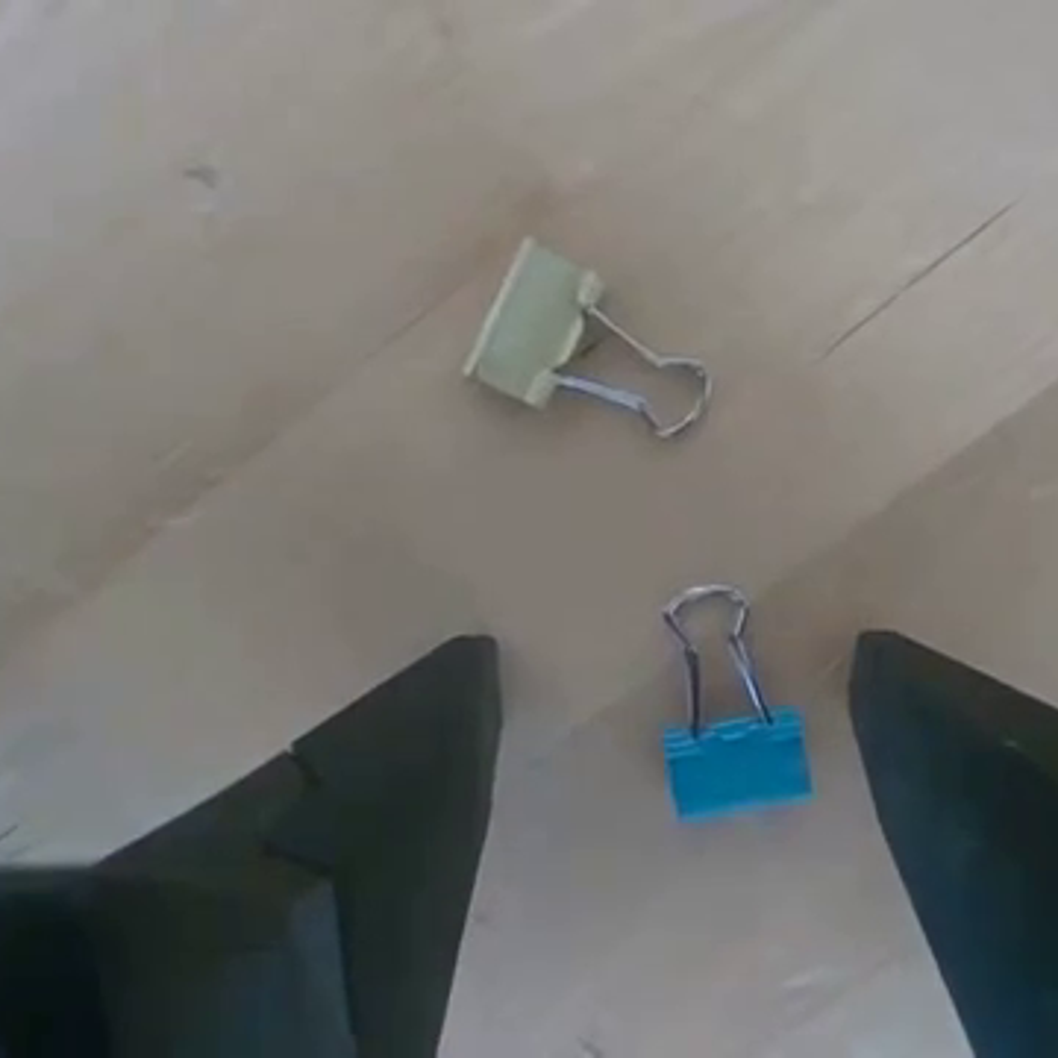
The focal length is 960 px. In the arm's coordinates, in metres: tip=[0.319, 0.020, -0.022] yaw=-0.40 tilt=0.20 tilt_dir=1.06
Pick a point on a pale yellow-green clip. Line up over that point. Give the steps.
Pale yellow-green clip: at (533, 324)
Going straight down, the gripper lands at: (665, 694)
Offset right in the image ~ -0.015 m
Offset up in the image ~ 0.039 m
Image right, in the arm's axes = (cos(yaw), sin(yaw)) = (cos(-0.40), sin(-0.40)) = (0.921, -0.389)
Image up, in the arm's axes = (-sin(yaw), cos(yaw)) = (0.389, 0.921)
Move = offset right * image right + offset up * image up = -0.015 * (0.921, -0.389) + 0.039 * (0.389, 0.921) = (0.001, 0.042) m
New position = tip + move = (0.319, 0.020) + (0.001, 0.042) = (0.320, 0.062) m
Distance to move = sqrt(0.001**2 + 0.042**2) = 0.042 m
Already lined up (within 0.02 m)? 0.042 >= 0.02, so no
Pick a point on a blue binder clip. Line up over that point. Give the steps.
Blue binder clip: at (739, 747)
Going straight down, the gripper lands at: (665, 694)
Offset right in the image ~ 0.006 m
Offset up in the image ~ -0.002 m
Image right, in the arm's axes = (cos(yaw), sin(yaw)) = (cos(-0.40), sin(-0.40)) = (0.921, -0.389)
Image up, in the arm's axes = (-sin(yaw), cos(yaw)) = (0.389, 0.921)
Move = offset right * image right + offset up * image up = 0.006 * (0.921, -0.389) + (-0.002) * (0.389, 0.921) = (0.005, -0.004) m
New position = tip + move = (0.319, 0.020) + (0.005, -0.004) = (0.324, 0.016) m
Distance to move = sqrt(0.005**2 + (-0.004)**2) = 0.006 m
Already lined up (within 0.02 m)? 0.006 < 0.02, so yes
